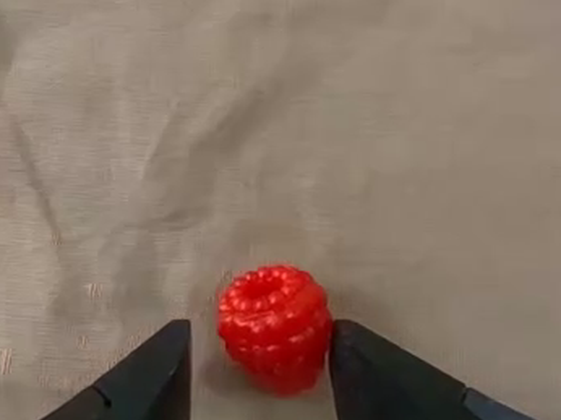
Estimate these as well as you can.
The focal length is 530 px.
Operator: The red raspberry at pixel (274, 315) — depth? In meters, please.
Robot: The z-distance from the camera to the red raspberry at pixel (274, 315) is 0.103 m.
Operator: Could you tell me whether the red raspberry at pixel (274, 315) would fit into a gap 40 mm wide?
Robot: yes
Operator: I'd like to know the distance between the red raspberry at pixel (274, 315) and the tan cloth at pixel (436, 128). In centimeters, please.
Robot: The direct distance between the red raspberry at pixel (274, 315) and the tan cloth at pixel (436, 128) works out to 6.0 cm.
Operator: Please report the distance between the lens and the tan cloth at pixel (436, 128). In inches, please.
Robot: From where the picture was taken, the tan cloth at pixel (436, 128) is about 4.8 in away.
